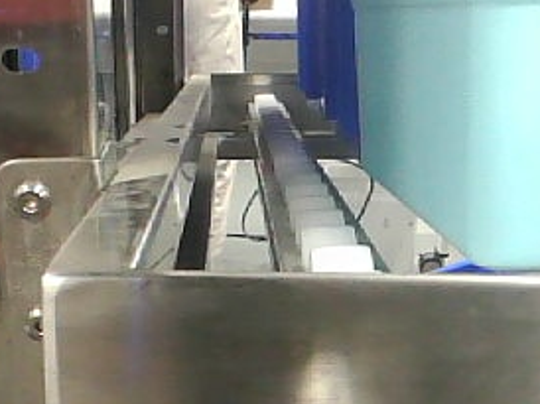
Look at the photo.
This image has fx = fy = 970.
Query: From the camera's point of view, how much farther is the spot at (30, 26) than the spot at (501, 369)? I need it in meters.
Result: Seen from the camera, the spot at (30, 26) lies further off than the spot at (501, 369) by about 0.089m.
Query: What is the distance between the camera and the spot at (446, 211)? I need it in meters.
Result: The spot at (446, 211) has a depth from the camera of 0.344m.
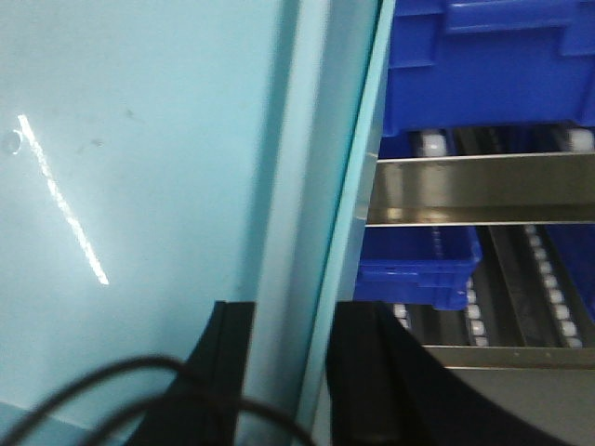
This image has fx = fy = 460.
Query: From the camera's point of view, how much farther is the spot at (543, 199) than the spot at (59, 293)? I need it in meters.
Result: Seen from the camera, the spot at (543, 199) lies further off than the spot at (59, 293) by about 0.267m.
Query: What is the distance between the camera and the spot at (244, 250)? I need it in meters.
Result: The spot at (244, 250) has a depth from the camera of 0.176m.
